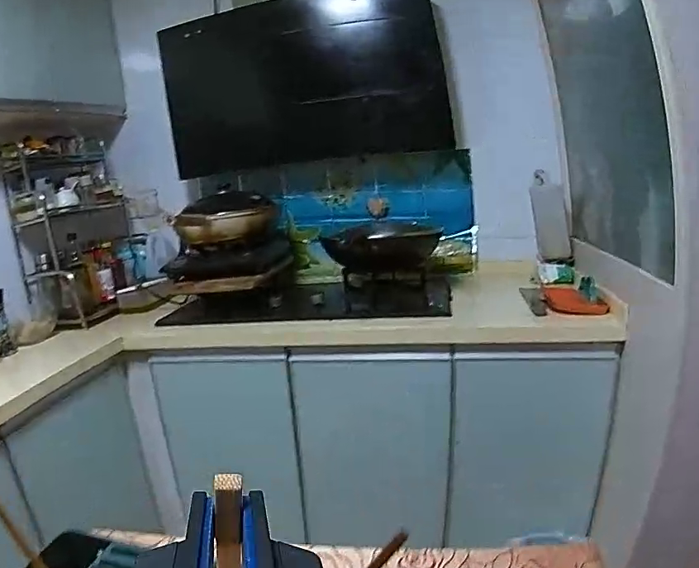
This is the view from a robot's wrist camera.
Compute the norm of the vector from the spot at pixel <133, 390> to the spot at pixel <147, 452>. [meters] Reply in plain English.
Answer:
Somewhere around 0.19 m.
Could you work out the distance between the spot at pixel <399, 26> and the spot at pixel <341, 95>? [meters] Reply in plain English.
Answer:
That's roughly 0.27 m.
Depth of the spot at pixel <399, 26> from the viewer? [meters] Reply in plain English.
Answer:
About 1.33 m.
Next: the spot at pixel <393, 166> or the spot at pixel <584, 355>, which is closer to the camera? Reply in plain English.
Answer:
The nearer one is the spot at pixel <584, 355>.
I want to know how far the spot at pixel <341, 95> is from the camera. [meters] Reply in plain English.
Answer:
Around 1.40 m.
